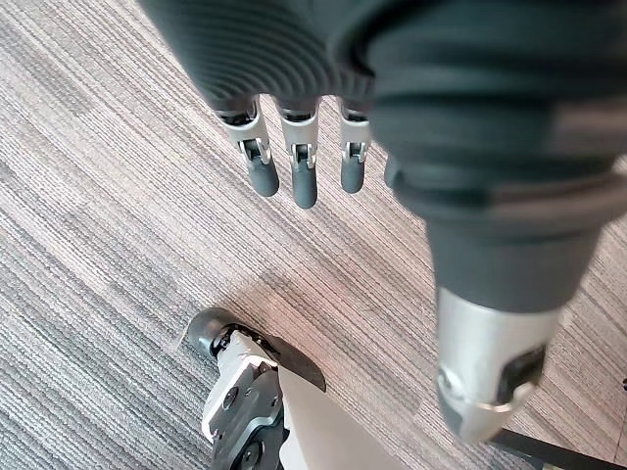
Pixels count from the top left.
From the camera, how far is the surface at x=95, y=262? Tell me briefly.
The camera is separated from the surface at x=95, y=262 by 41.0 cm.
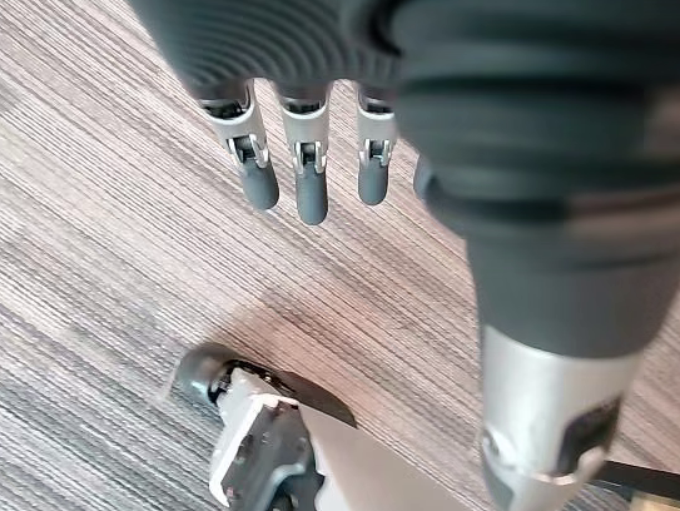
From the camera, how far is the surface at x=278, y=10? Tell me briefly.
The camera is separated from the surface at x=278, y=10 by 6.4 cm.
